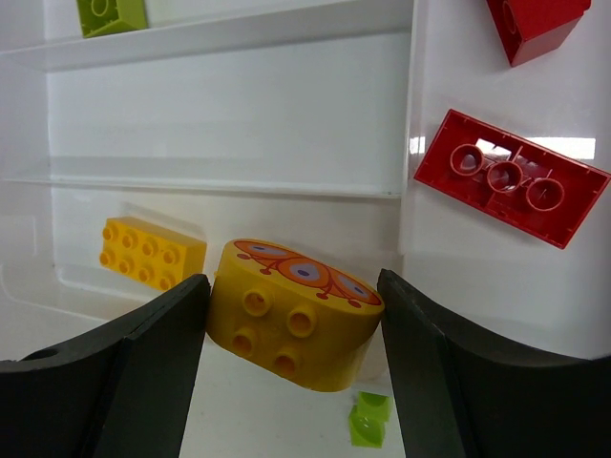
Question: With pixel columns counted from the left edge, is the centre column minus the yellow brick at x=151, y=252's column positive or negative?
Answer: positive

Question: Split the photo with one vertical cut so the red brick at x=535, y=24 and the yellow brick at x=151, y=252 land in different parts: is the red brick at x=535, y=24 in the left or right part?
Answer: right

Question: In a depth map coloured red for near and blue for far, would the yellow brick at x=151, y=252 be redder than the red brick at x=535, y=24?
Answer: no

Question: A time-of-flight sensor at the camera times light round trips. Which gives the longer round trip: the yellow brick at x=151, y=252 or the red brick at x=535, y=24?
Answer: the yellow brick

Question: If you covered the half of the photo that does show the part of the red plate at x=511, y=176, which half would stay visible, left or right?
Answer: left

